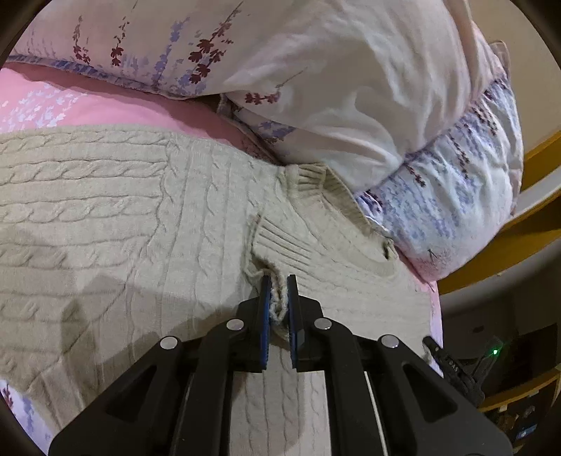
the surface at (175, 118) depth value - 13.1 cm
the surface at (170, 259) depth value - 9.6 cm
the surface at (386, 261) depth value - 25.0 cm
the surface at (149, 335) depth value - 7.4 cm
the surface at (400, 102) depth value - 12.4 cm
